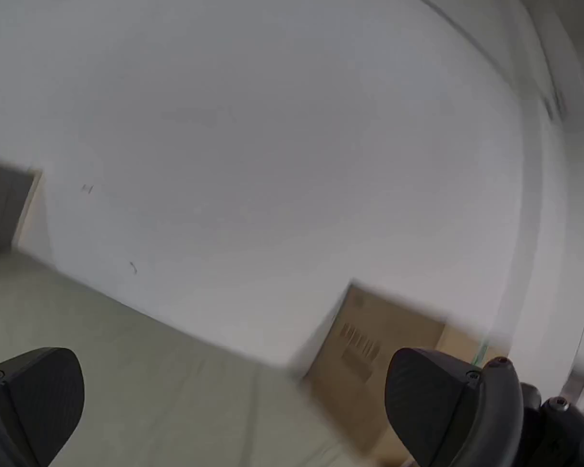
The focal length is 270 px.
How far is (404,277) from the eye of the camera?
1354 mm

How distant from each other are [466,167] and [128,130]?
1880 millimetres

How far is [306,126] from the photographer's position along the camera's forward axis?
118.8cm

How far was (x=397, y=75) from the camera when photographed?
52.66 inches

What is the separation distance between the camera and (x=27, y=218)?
808mm

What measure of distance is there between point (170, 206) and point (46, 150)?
67.3 centimetres

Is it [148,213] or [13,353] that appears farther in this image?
[148,213]

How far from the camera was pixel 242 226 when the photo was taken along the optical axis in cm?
110.9

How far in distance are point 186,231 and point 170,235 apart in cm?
6.5

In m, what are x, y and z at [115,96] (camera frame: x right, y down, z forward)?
(-0.756, -0.620, 0.931)

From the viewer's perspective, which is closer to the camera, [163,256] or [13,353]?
[13,353]

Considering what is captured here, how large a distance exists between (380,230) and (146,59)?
4.539 feet

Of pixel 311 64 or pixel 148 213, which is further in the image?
pixel 311 64

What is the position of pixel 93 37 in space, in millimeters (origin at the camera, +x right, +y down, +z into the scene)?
(-934, -1006, 871)

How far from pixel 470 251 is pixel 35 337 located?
6.726 ft

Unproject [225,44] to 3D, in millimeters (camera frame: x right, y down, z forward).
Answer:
(-274, -906, 1075)

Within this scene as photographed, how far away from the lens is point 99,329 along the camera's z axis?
0.670 metres

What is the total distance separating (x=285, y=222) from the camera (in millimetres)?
1164

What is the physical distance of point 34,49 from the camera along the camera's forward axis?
757mm

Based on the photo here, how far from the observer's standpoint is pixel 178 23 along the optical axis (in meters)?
1.003

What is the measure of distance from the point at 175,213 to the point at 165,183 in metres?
0.131
